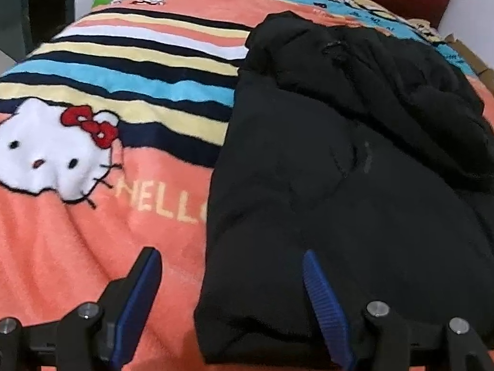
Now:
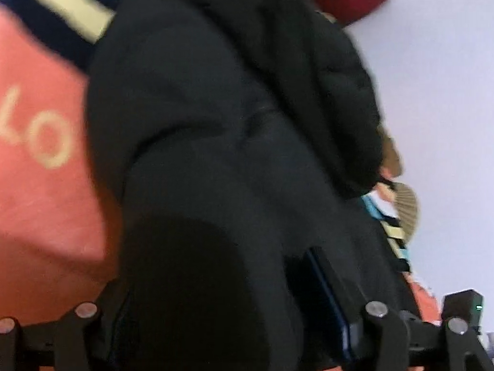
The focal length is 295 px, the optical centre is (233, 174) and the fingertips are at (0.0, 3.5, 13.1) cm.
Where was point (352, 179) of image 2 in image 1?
[470, 171]
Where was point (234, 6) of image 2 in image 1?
[316, 75]
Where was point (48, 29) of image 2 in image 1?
[190, 151]
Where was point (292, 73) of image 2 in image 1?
[383, 105]
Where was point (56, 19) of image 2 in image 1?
[194, 140]
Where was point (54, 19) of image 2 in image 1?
[193, 140]
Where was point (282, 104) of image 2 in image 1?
[386, 134]
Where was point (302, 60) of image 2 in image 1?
[388, 89]
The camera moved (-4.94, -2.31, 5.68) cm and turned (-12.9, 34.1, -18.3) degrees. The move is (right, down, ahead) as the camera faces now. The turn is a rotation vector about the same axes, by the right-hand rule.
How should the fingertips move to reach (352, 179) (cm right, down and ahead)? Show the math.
Match in image 1: (470, 171)
Lens distortion: too large to triangulate
Depth ~ 31.0 cm
Right of the camera ~ 13.2 cm
Down from the camera ~ 0.6 cm
Offset = (right, down, depth) - fingertips = (13.2, 0.6, 31.0) - (0.0, 3.5, 13.1) = (13.2, -2.9, 17.9) cm
Between the fingers? no
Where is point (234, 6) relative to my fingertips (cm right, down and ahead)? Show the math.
Match in image 1: (316, 75)
Lens distortion: too large to triangulate
Depth ~ 25.7 cm
Right of the camera ~ 0.1 cm
Down from the camera ~ -16.6 cm
Offset = (right, down, depth) - fingertips = (0.1, -16.6, 25.7) - (0.0, 3.5, 13.1) = (0.1, -20.1, 12.6) cm
Between the fingers? no
